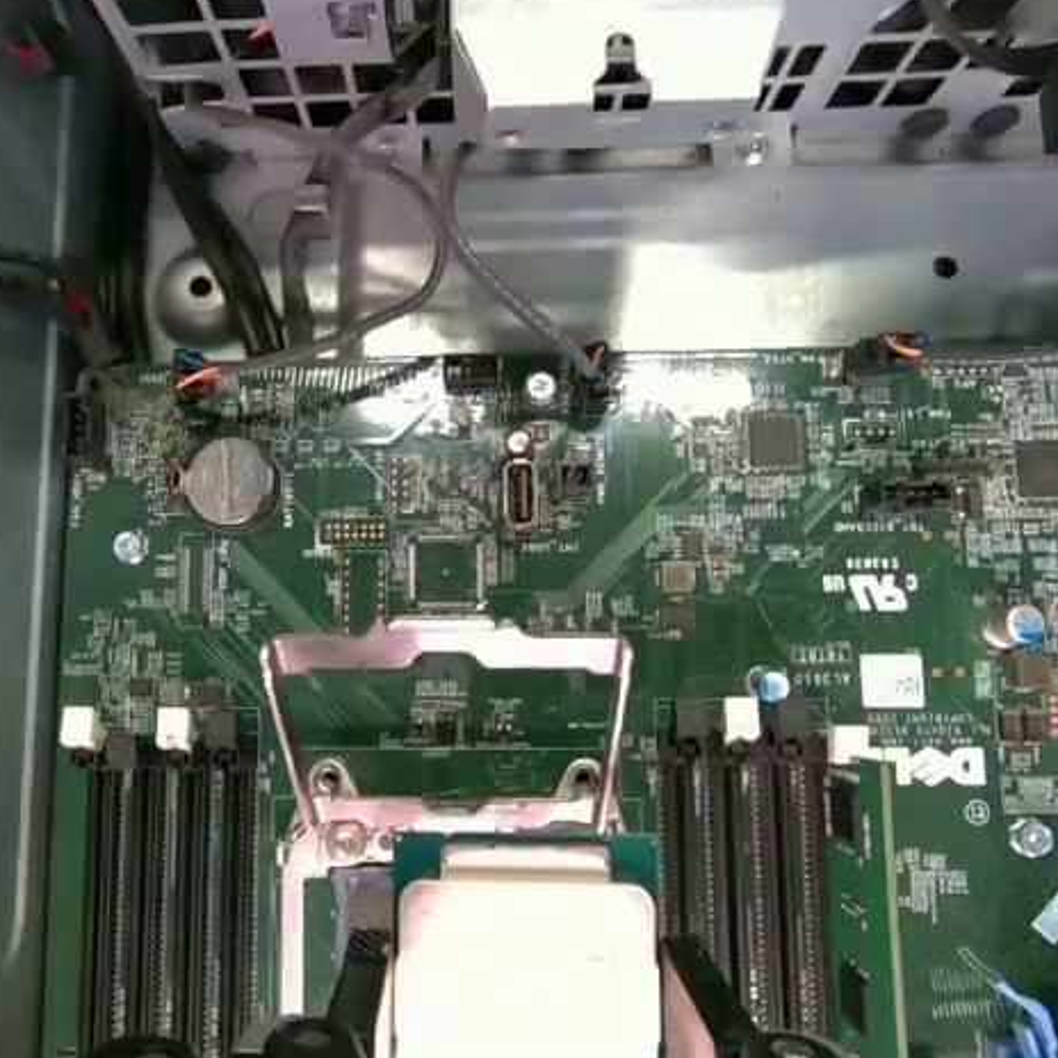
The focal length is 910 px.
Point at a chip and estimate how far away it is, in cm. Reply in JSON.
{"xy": [1043, 461], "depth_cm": 20.1}
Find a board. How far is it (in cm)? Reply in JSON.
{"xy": [753, 514], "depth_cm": 20.2}
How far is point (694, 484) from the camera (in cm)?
20.3
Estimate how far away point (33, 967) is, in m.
0.196
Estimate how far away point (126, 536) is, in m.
0.206
